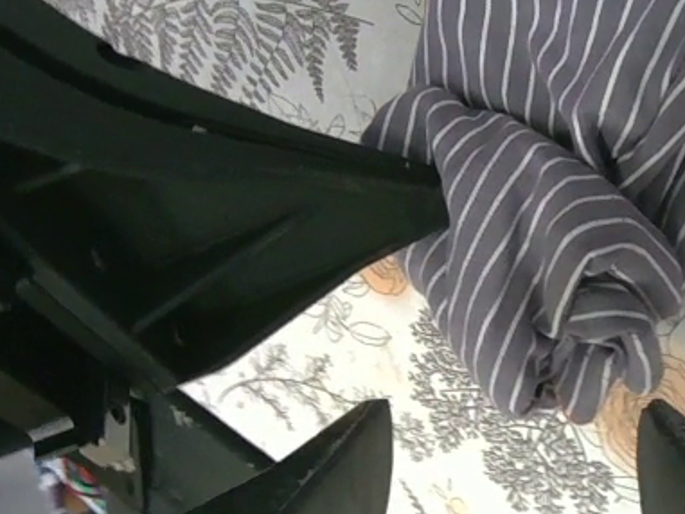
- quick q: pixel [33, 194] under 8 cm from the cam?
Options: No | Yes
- No
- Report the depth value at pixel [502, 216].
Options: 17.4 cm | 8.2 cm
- 17.4 cm
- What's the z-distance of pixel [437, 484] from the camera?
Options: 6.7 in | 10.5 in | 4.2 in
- 10.5 in
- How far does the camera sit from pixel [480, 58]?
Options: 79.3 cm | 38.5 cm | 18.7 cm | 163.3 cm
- 18.7 cm
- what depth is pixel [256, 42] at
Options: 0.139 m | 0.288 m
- 0.288 m
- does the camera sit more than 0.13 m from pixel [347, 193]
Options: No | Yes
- Yes
